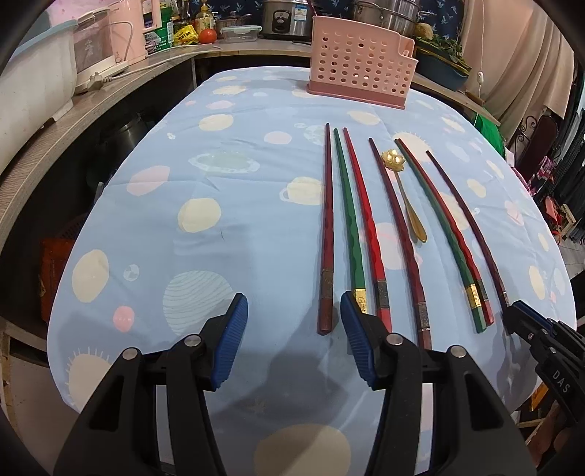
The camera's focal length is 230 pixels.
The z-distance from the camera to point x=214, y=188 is 17.9 cm.
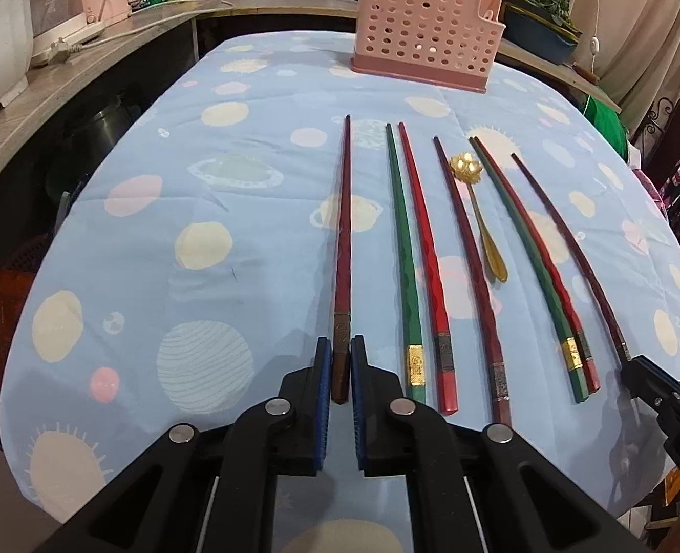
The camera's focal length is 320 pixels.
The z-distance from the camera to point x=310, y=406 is 7.9 cm.
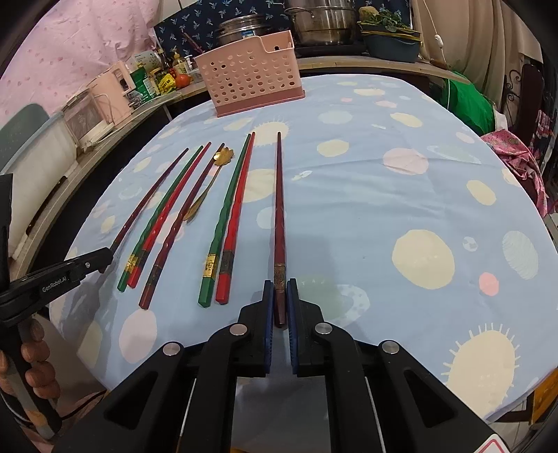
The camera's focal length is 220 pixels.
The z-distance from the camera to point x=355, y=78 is 41.4 cm.
